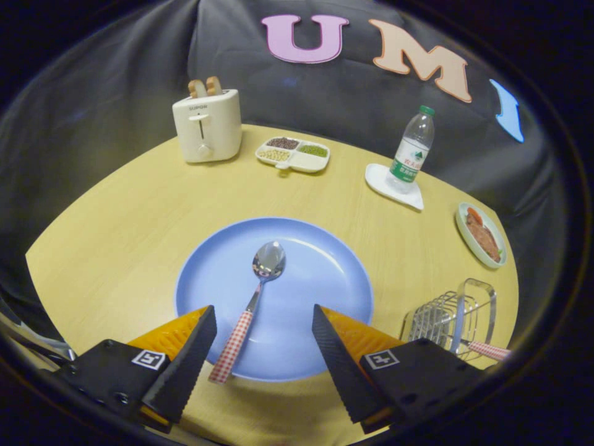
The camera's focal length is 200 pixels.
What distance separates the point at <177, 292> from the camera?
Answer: 16.1 cm
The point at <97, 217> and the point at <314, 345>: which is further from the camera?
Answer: the point at <97, 217>
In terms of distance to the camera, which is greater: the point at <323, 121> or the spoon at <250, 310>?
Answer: the point at <323, 121>
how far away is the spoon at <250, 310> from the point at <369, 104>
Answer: 66.3 cm
